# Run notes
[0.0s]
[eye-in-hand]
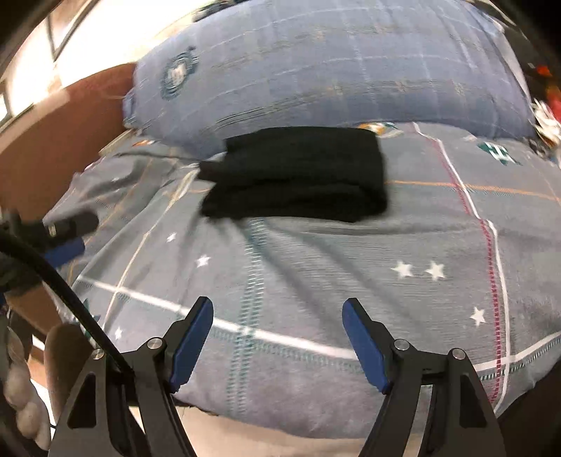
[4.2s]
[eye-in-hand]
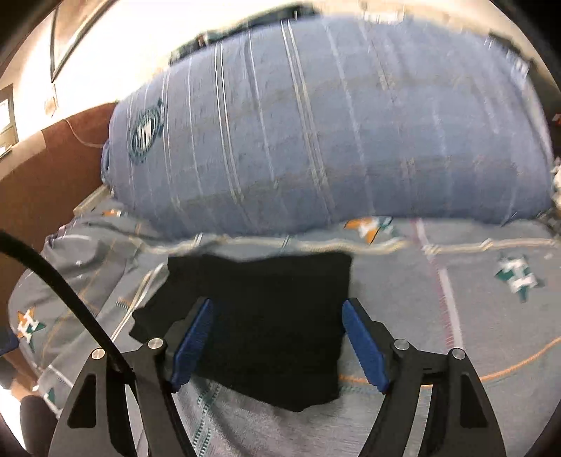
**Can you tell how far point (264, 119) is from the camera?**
34.5 cm.

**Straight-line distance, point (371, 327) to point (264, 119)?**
37.4 cm.

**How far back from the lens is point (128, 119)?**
42.8 cm.

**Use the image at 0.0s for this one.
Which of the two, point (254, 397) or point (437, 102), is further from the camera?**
Point (437, 102).

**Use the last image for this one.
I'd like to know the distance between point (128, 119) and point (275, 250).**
56.0 cm.

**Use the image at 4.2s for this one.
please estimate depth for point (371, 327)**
8.5 cm.

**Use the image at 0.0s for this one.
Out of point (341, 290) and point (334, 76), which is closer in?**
Point (341, 290).

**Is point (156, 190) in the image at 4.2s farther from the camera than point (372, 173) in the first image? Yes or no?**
Yes.

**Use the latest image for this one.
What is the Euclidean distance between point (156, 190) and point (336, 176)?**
41.2 cm.

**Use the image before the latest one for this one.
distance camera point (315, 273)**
18.5 cm.

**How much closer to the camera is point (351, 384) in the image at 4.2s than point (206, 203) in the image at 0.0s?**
12.5 cm.

